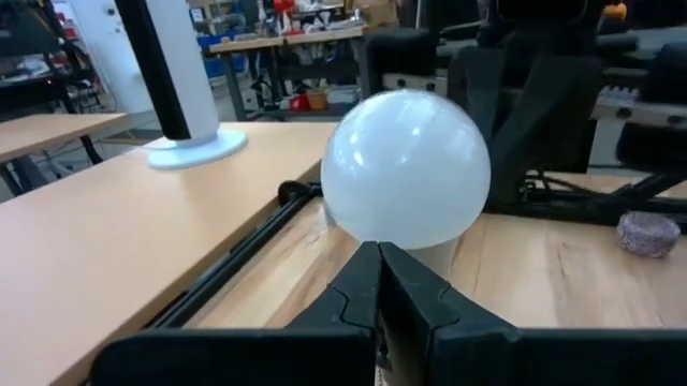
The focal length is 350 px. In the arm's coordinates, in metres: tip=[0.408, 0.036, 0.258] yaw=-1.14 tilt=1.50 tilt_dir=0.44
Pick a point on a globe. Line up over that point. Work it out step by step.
Globe: pixel (406, 166)
Going straight down, the gripper lands at: (378, 256)
Gap right in the picture ≈ 0.010 m
Gap up in the picture ≈ 0.008 m
Picture right, in the arm's axes = (cos(yaw), sin(yaw)) = (cos(-1.14), sin(-1.14)) = (0.418, -0.909)
Picture up, in the arm's axes = (-sin(yaw), cos(yaw)) = (0.909, 0.418)
Move = gap right * picture right + gap up * picture up = 0.010 * (0.418, -0.909) + 0.008 * (0.909, 0.418) = (0.011, -0.006) m
Target = tip + move = (0.408, 0.036) + (0.011, -0.006) = (0.419, 0.030) m
Distance to move = sqrt(0.011^2 + (-0.006)^2) = 0.013 m
Lined up before the move (within 0.02 m)? 0.013 < 0.02, so yes
